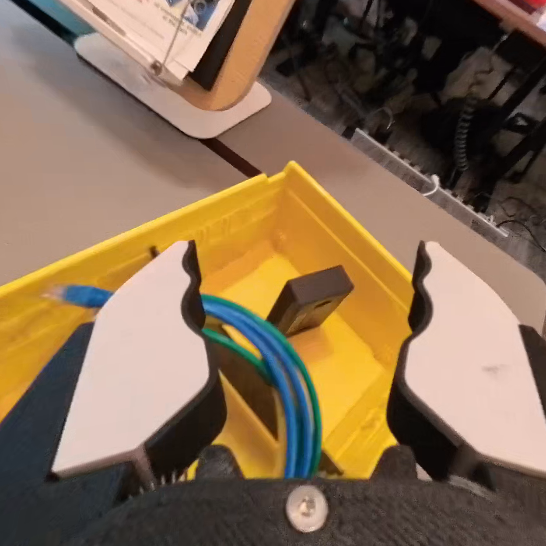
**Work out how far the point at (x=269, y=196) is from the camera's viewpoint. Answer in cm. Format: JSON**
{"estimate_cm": 32.5}

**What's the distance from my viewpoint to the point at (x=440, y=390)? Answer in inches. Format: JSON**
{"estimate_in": 2.7}

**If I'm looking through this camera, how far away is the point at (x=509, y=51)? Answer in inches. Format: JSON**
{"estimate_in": 45.0}

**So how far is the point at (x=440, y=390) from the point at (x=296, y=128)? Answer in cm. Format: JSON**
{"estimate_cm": 49.4}

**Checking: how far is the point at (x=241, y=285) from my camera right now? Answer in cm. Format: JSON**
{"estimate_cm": 35.6}

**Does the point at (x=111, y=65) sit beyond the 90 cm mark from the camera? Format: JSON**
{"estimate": false}

